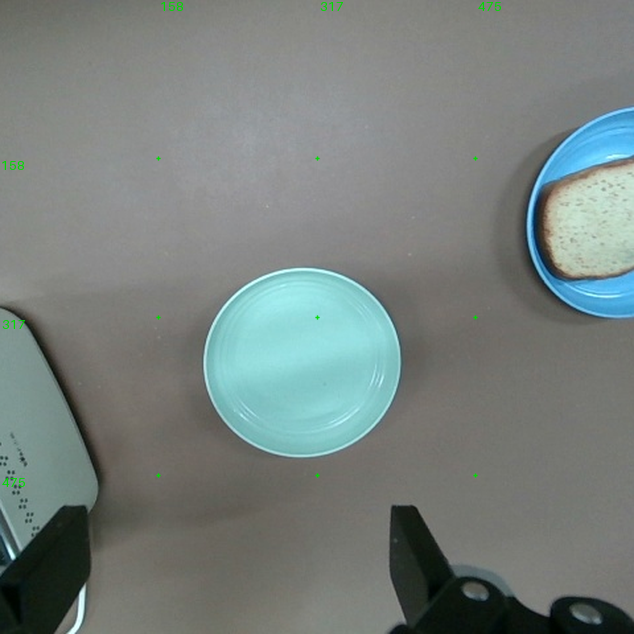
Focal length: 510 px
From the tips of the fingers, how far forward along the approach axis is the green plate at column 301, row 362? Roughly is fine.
About 37 centimetres along the axis.
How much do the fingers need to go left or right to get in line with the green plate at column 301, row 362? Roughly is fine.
Around 4 centimetres right.
